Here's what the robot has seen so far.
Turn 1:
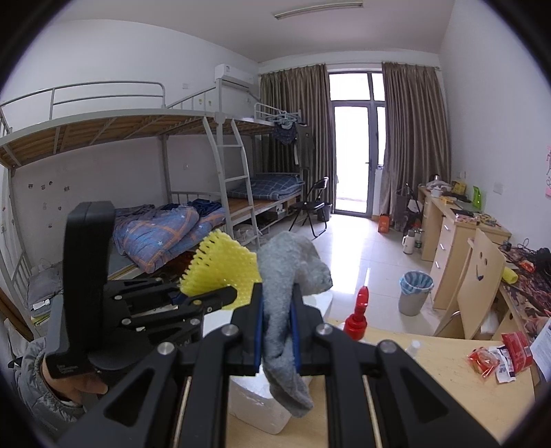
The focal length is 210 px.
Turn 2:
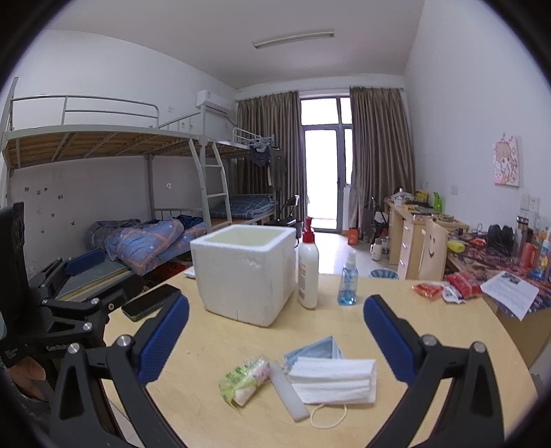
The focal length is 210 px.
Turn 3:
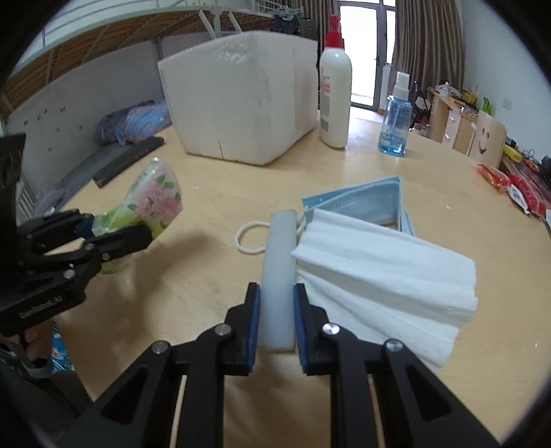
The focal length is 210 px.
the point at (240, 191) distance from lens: 21 centimeters.
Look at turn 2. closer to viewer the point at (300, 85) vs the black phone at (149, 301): The black phone at (149, 301).
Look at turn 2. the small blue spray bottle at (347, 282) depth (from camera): 43 centimeters.
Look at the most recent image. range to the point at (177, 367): 6 centimeters.
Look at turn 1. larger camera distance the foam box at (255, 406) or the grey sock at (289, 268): The foam box.
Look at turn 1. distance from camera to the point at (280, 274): 10 centimeters.
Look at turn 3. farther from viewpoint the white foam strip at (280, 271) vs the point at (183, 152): The point at (183, 152).
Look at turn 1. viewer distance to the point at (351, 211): 350 centimeters.
